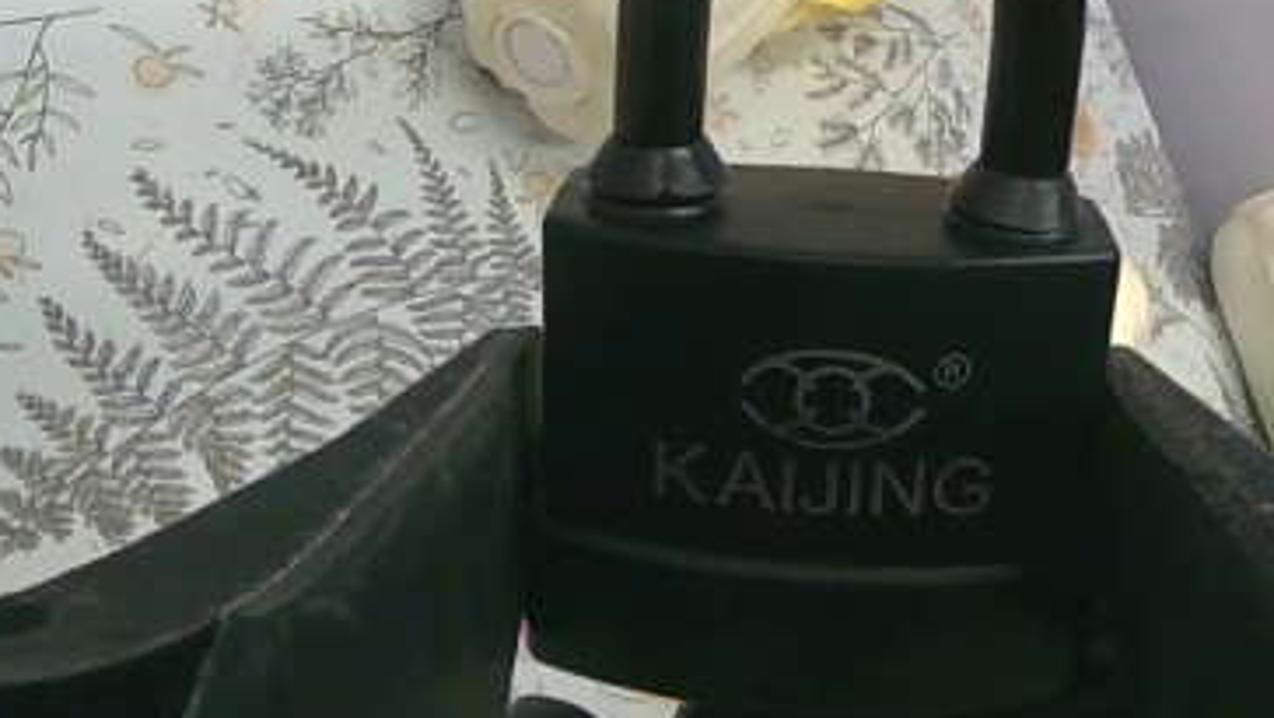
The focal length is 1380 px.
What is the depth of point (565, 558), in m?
0.12
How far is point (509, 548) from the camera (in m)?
0.14
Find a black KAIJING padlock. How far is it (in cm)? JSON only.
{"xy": [827, 376], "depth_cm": 12.0}
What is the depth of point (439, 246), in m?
0.36
